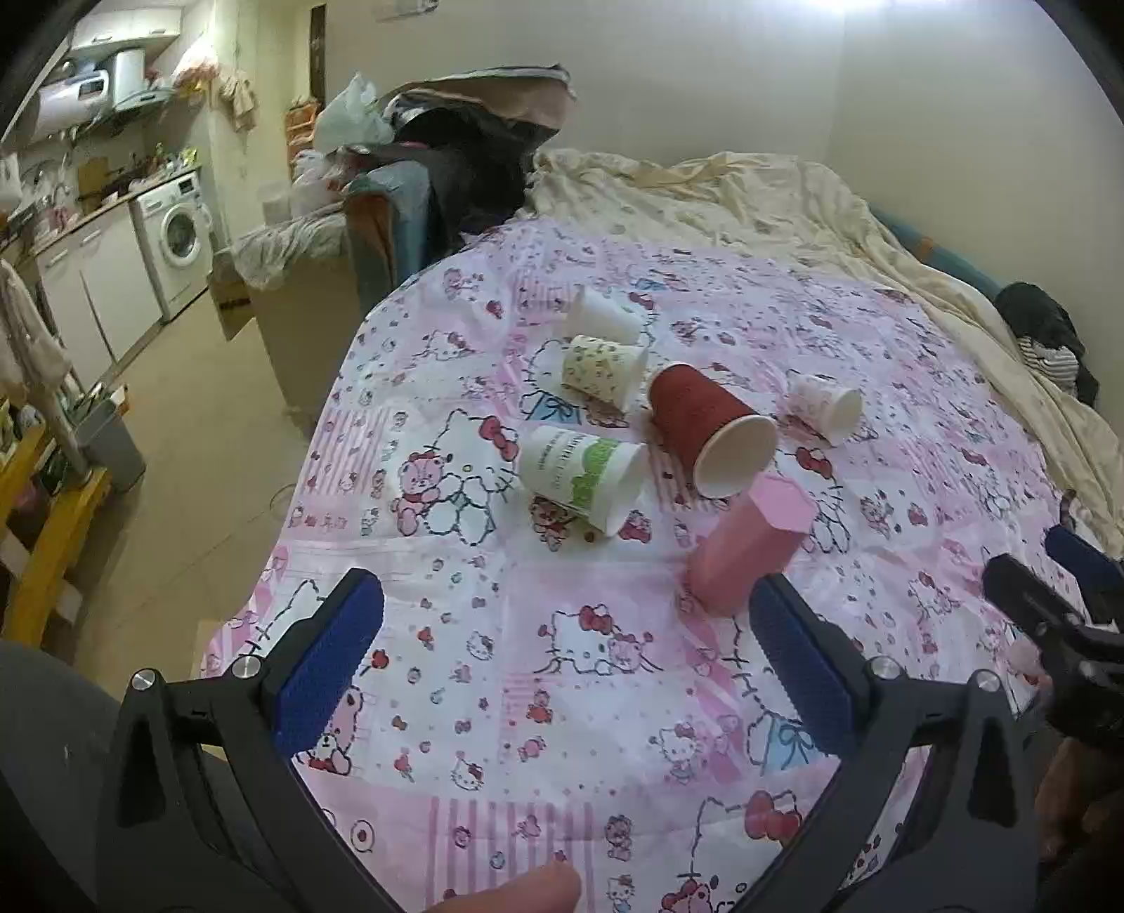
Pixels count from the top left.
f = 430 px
[request] Along its longest axis, how long is the green-print cup at (x=587, y=473), in centimeters?
[reply] 9.7
[request] Ranking the pink cup at (x=766, y=524) and the green-print cup at (x=587, y=473) by distance from the camera, which comes out farther?
[reply] green-print cup
[request] Give your best guess for how wide the green-print cup at (x=587, y=473) is. In centimeters, please.
[reply] 5.5
[request] The pink Hello Kitty cloth at (x=544, y=699) or the red cup at (x=716, y=435): which one is nearer the camera?
[reply] pink Hello Kitty cloth
